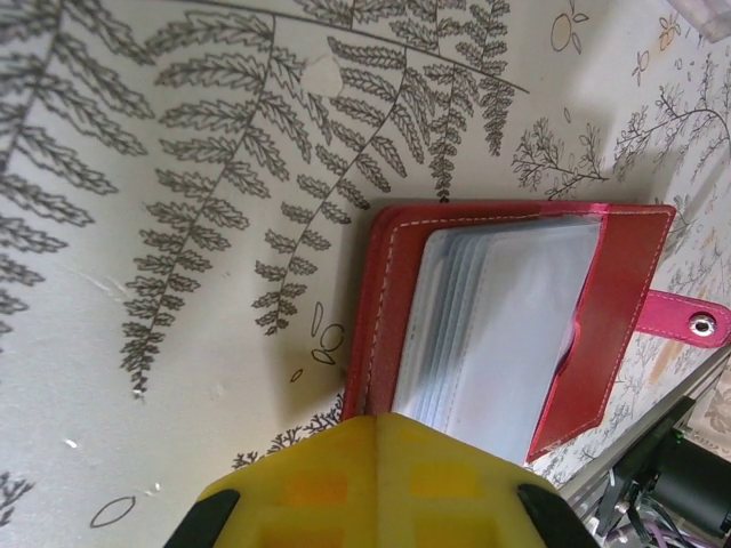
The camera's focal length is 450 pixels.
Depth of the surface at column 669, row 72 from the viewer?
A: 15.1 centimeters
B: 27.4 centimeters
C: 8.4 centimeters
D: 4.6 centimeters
A
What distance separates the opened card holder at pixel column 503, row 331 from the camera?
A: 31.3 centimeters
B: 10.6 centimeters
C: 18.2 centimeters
B
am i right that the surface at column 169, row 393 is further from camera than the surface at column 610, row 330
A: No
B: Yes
A
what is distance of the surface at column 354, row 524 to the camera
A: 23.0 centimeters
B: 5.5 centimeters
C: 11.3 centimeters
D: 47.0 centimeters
B
